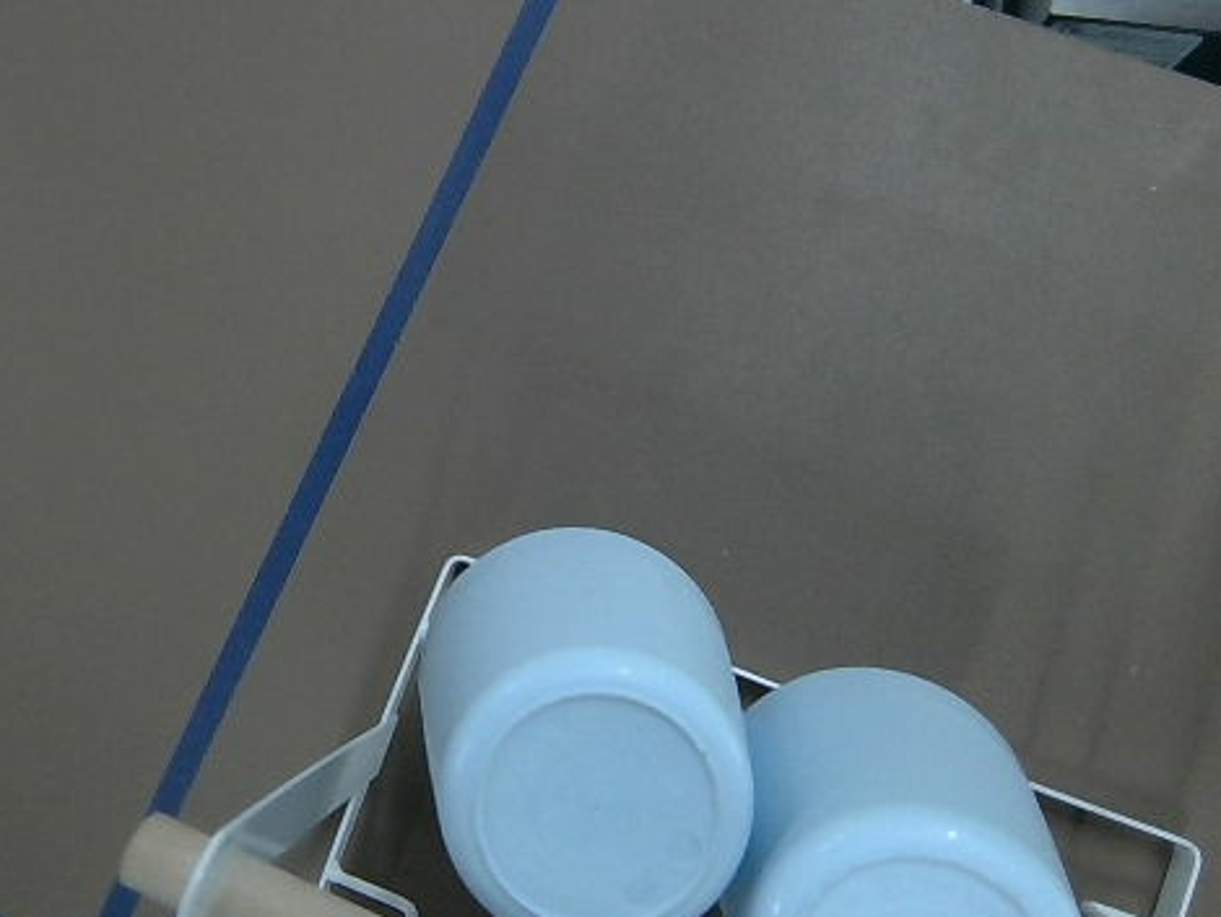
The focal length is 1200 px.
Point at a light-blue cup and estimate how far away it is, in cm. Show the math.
Location: (580, 697)
Edges: (429, 763), (740, 718)
Apparent size = √((740 − 429)² + (763 − 718)²) = 314 px
True size ≈ 5.7 cm
Depth = focal length × true size / apparent size = 1200 × 5.7 / 314 = 21.8 cm
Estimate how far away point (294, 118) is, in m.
0.411
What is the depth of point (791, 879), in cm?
21.0
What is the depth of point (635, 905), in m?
0.215
